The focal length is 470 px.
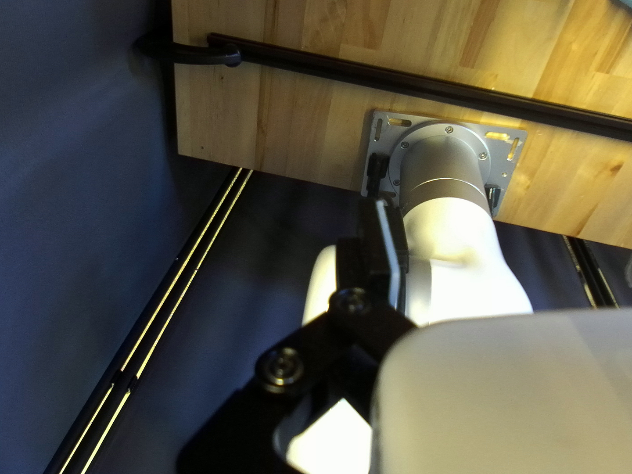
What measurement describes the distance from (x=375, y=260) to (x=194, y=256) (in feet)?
2.498

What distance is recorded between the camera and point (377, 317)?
0.099m

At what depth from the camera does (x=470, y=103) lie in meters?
0.528

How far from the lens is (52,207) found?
440 mm

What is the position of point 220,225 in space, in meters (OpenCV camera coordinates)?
(-0.182, -0.022, 0.898)

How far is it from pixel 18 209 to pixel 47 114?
8.5 cm

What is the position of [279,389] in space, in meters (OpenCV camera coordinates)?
(-0.007, 0.029, 0.091)

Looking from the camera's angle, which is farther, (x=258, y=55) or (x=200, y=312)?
(x=200, y=312)

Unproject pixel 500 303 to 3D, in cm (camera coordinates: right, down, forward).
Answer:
(13.5, 4.9, 34.0)

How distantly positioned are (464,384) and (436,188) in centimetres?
40.2

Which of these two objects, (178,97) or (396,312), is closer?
(396,312)

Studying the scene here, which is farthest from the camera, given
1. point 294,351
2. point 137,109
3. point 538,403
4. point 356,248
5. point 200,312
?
point 200,312

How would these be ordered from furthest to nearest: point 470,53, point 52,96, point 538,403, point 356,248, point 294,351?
point 470,53, point 52,96, point 356,248, point 294,351, point 538,403

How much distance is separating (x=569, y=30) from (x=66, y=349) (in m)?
0.638

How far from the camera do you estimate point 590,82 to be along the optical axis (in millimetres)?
503

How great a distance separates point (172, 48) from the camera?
0.516 metres

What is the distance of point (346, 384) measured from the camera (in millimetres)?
106

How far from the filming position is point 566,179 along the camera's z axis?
571 millimetres

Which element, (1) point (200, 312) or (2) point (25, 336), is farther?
(1) point (200, 312)

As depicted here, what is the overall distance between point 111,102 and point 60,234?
14.8 centimetres

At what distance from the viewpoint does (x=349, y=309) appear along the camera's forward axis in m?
0.102

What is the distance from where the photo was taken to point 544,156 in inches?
21.99

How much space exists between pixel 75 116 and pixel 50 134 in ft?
0.123
